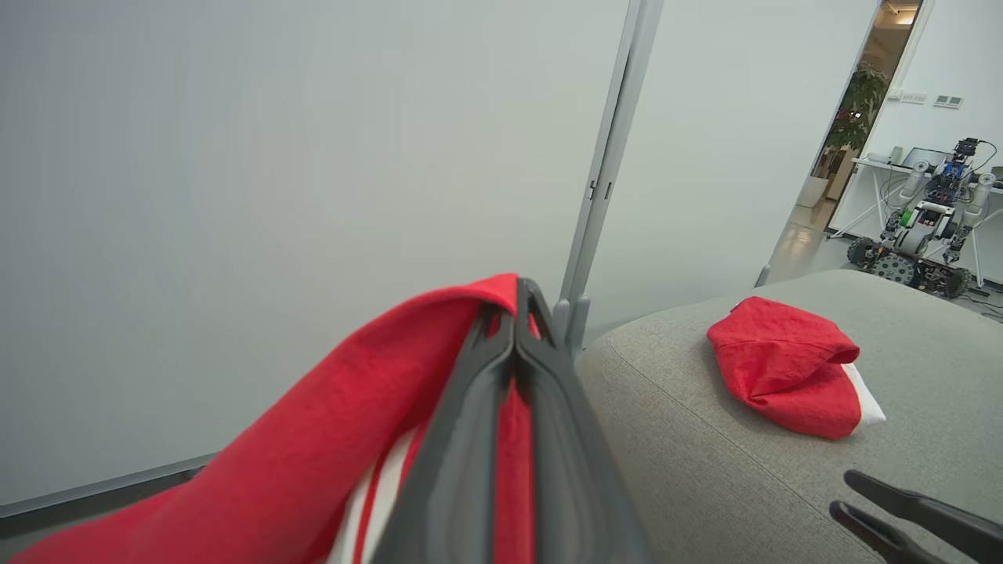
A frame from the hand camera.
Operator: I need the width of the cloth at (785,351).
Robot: 13 cm.
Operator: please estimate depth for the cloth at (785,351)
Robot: 40 cm.
